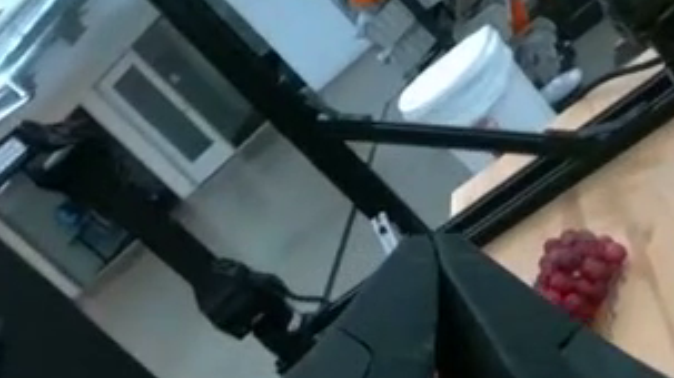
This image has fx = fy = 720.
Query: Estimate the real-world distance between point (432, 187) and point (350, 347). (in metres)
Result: 3.32 metres
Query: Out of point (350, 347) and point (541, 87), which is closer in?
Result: point (350, 347)
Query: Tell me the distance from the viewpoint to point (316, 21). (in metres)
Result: 5.08 metres
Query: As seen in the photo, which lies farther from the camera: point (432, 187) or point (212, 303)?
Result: point (432, 187)
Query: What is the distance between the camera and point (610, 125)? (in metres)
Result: 0.75 metres
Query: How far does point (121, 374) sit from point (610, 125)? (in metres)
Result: 2.09 metres
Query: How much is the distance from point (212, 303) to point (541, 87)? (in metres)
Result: 2.24 metres
